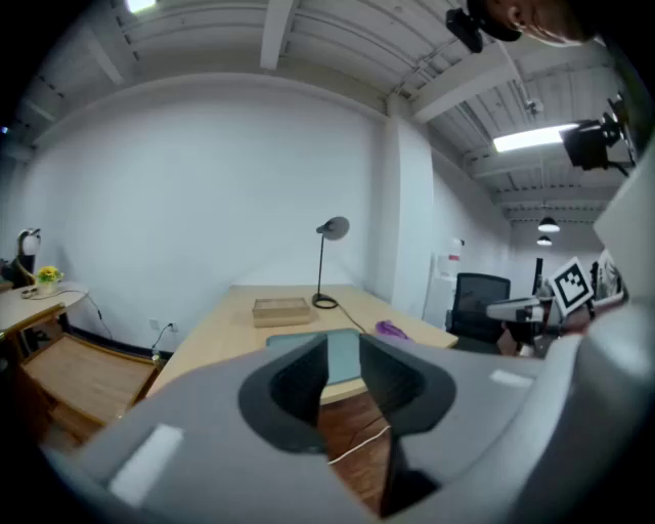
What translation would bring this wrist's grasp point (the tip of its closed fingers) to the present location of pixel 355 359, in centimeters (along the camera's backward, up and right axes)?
(-32.0, -24.8, 7.2)

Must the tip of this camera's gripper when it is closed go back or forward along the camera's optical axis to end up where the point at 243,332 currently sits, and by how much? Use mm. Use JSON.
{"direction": "forward", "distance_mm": 356}

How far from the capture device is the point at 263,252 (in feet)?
3.37

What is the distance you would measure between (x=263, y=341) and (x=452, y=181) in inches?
120.71

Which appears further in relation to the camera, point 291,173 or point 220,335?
point 291,173

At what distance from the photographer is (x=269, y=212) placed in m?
1.01

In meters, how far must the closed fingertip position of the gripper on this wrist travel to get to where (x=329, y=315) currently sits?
0.66

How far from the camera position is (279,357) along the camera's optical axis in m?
0.07

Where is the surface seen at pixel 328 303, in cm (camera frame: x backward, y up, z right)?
(-88.7, -23.9, -1.0)

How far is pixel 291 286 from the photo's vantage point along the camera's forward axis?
45.35 inches

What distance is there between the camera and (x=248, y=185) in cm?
92.1

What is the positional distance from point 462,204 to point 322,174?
2528 millimetres

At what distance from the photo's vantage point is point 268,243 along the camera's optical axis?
3.406ft

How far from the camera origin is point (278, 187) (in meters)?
1.01

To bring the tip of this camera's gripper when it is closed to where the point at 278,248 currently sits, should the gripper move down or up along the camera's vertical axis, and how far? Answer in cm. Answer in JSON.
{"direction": "up", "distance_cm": 15.9}

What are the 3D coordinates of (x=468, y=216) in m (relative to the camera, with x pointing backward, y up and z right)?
(-2.218, 0.855, 2.548)

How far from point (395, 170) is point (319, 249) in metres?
1.06

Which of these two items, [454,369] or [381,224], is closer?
[454,369]

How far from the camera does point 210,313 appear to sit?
51.7 centimetres

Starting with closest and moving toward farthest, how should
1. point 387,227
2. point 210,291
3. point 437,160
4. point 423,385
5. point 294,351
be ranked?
point 423,385 < point 294,351 < point 210,291 < point 387,227 < point 437,160

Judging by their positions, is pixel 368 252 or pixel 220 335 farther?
pixel 368 252

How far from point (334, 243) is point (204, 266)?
976 mm

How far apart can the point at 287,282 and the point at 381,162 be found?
4.893 feet

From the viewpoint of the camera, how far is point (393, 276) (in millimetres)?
1284

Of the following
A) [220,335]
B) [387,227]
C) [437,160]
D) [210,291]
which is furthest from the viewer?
[437,160]

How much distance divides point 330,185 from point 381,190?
57.4 centimetres

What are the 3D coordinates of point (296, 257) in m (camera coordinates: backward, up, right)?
(-1.141, 0.041, -0.250)
